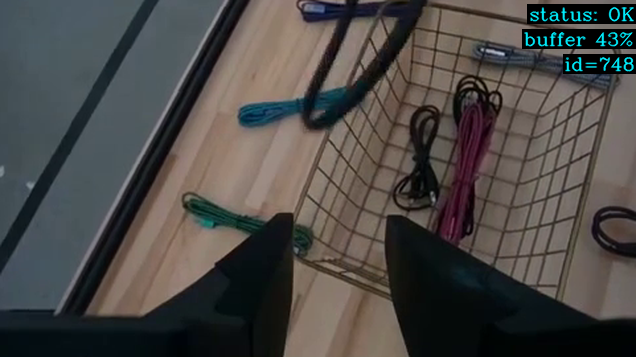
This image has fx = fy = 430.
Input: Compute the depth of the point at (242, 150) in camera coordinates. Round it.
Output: The camera is 0.55 m from the point at (242, 150).
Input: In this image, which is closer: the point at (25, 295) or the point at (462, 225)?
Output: It looks like the point at (462, 225) is nearer.
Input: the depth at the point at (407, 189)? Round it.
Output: The camera is 0.50 m from the point at (407, 189).
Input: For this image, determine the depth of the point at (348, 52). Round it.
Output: Approximately 0.57 m.
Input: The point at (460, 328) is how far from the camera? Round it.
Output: Depth: 0.07 m.
